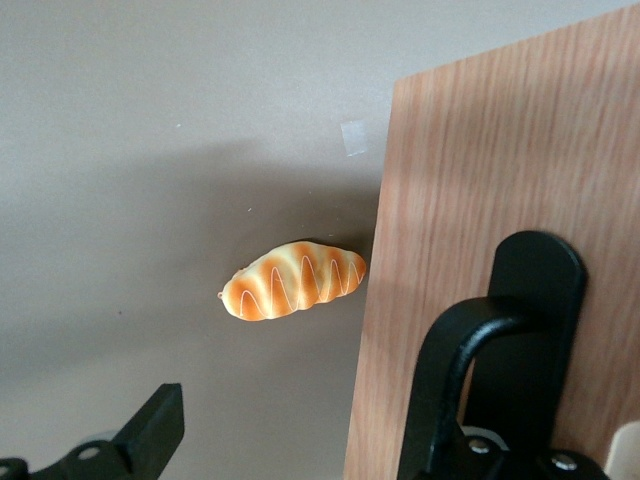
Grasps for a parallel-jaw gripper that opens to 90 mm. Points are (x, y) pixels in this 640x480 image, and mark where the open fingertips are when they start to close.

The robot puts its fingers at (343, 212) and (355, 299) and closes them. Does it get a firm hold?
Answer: No

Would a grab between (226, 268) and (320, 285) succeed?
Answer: No

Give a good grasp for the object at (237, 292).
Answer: [[286, 231], [302, 310]]

